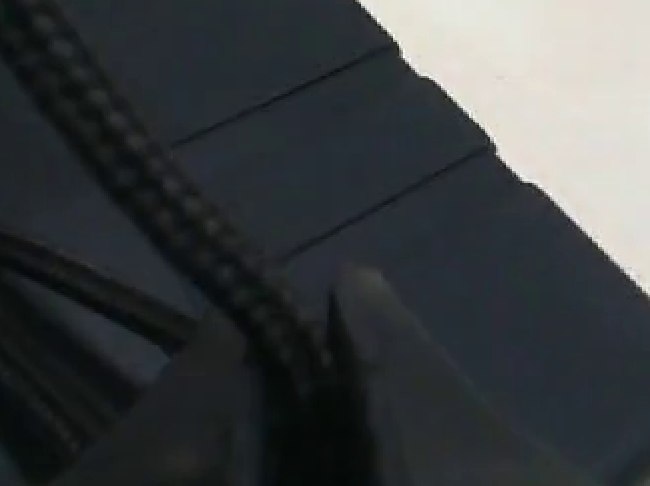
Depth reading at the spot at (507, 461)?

7.7 centimetres

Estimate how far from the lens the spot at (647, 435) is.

20.1 centimetres

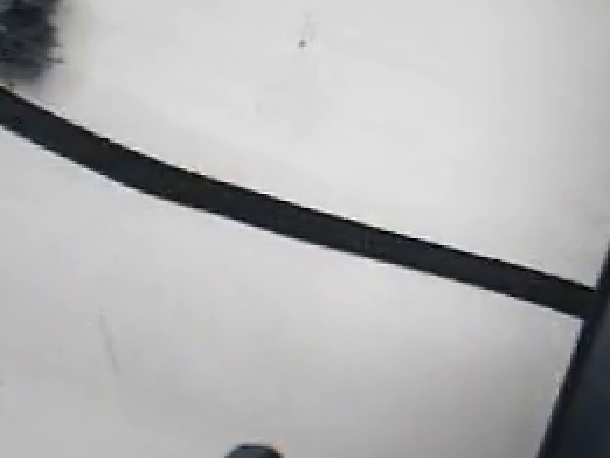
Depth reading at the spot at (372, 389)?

23.7 centimetres

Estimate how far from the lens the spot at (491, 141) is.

24.2 centimetres

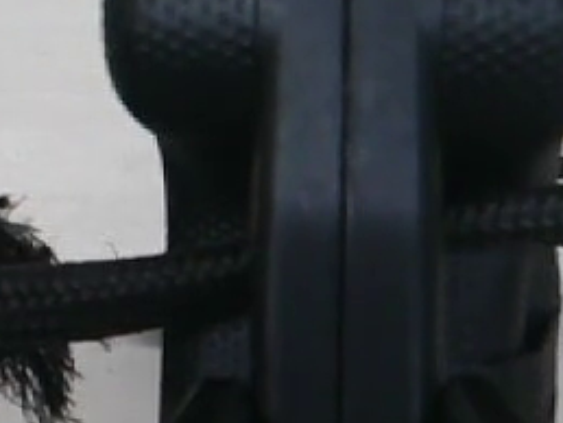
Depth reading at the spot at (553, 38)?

11.0 centimetres

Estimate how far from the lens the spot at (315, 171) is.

11.0 centimetres

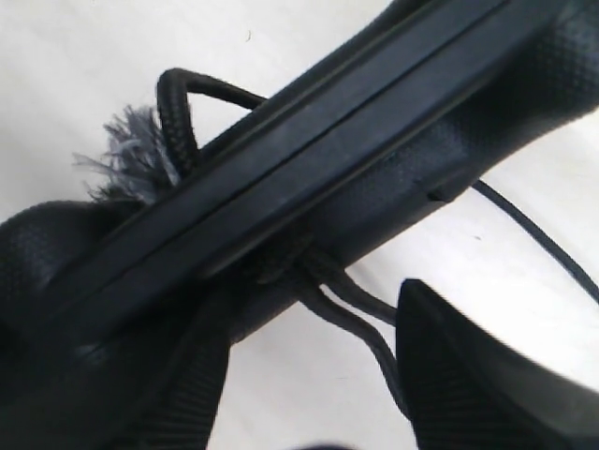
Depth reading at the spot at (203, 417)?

9.2 centimetres

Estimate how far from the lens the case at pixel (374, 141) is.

8.1 centimetres

